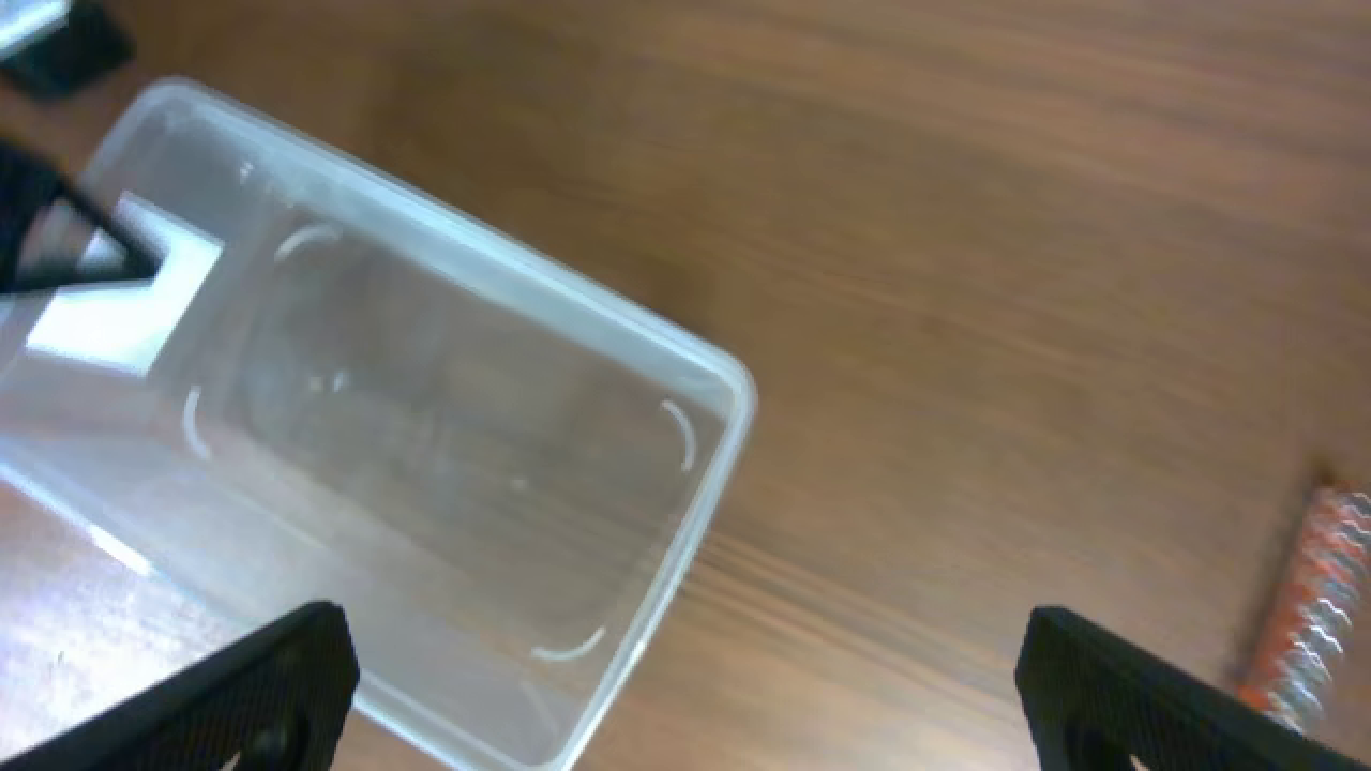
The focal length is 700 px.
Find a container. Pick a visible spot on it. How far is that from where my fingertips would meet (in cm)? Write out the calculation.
Where the fingertips would meet: pixel (677, 638), depth ≈ 9.5 cm
Container: pixel (373, 420), depth ≈ 39.6 cm
Forward = object depth - fingertip depth = 39.6 - 9.5 = 30.1 cm
Right of the fingertips ≈ -17.4 cm
Down from the fingertips ≈ -1.3 cm
Straight-line distance = √(forward² + right² + down²) = √(30.1² + (-17.4)² + (-1.3)²) = 34.8 cm
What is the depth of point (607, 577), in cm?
37.1
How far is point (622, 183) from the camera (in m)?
0.388
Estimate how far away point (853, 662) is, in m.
0.350
